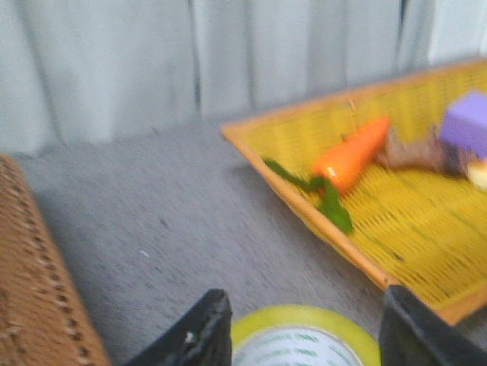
**A hand reaching in from which edge of the photo is less likely to knock the yellow basket seen at (460, 244), left or right?**
Left

**If we cropped this photo down to only its left half, would the part of the yellow basket seen at (460, 244) still be in it?**
No

